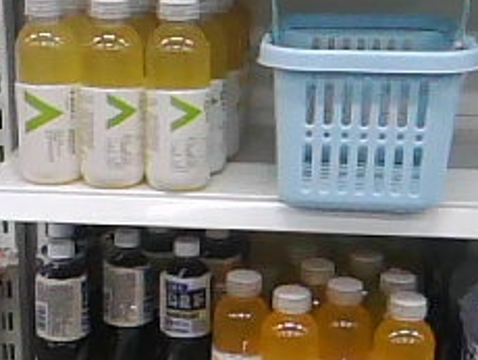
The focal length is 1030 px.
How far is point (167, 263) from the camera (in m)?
1.183
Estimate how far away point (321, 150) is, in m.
0.941
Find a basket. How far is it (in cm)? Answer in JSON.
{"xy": [368, 84], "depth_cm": 90.7}
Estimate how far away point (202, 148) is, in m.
1.007
